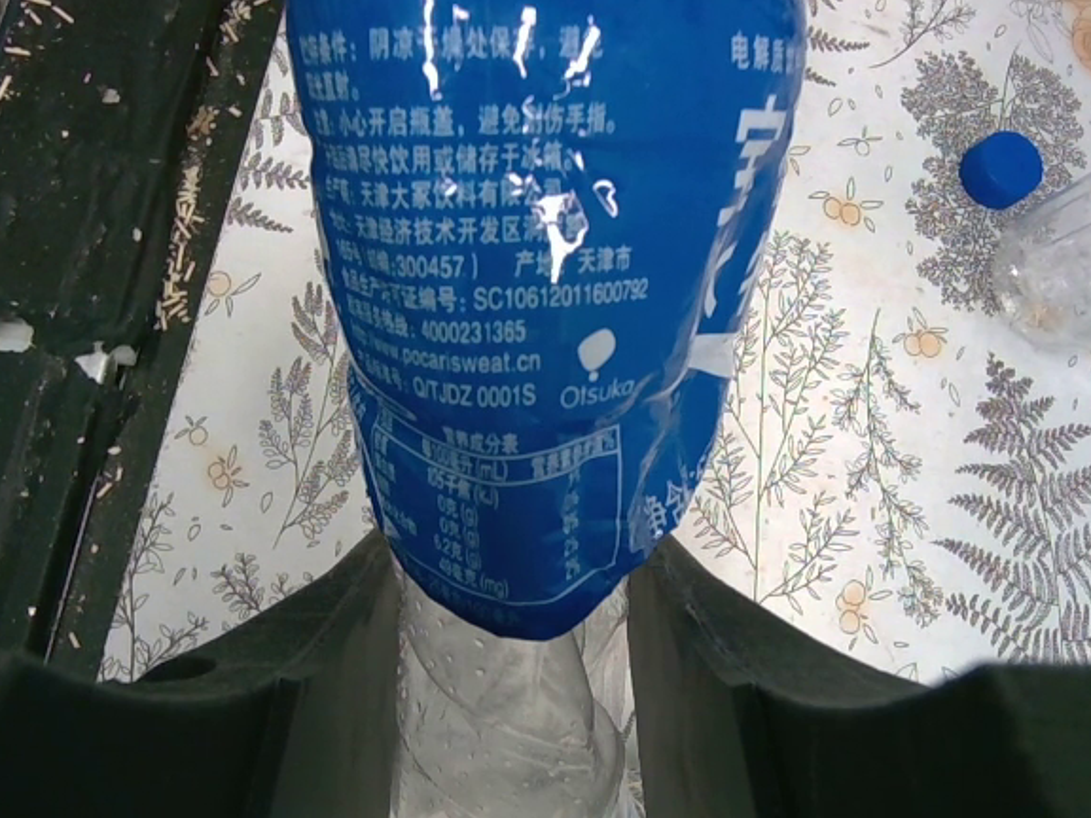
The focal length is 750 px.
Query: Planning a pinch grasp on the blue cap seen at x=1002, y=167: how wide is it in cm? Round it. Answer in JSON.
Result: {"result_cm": 3}
